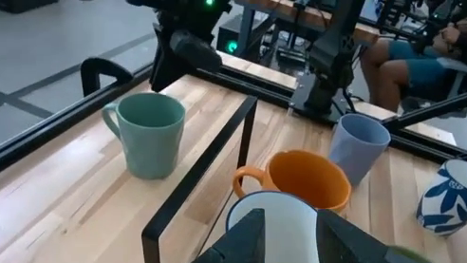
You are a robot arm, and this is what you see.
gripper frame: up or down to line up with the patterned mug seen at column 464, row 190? Down
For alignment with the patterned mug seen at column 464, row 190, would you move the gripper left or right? Right
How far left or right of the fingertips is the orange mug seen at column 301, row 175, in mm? Right: 28 mm
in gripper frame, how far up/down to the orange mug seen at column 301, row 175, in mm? Down: 70 mm
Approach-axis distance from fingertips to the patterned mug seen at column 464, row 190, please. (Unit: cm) 30 cm
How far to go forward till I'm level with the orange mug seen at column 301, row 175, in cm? 23 cm
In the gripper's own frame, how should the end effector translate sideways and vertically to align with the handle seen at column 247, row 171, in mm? Left: 31 mm and down: 54 mm
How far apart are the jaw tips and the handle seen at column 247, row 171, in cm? 21 cm
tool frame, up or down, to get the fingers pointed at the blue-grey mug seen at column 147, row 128 Down
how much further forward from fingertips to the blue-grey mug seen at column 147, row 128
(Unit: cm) 28 cm
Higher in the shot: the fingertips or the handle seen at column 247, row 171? The handle seen at column 247, row 171
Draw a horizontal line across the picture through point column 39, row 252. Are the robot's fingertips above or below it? Above
